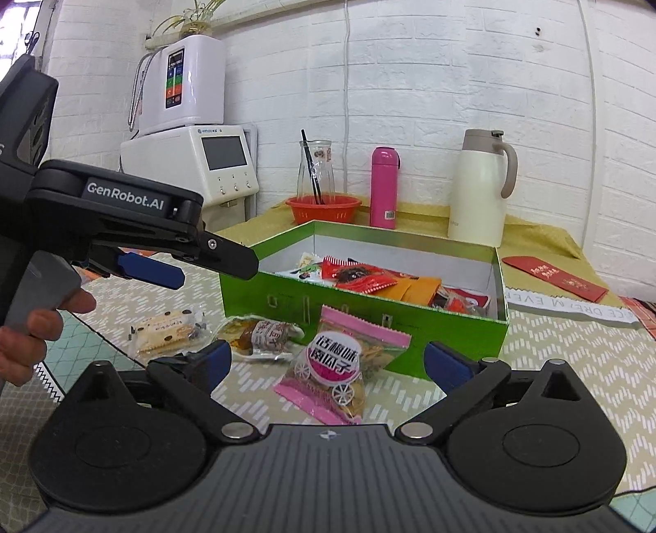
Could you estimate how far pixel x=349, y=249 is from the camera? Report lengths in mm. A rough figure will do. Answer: 465
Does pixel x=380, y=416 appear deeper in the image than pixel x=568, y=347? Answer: no
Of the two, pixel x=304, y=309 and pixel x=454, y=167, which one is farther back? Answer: pixel x=454, y=167
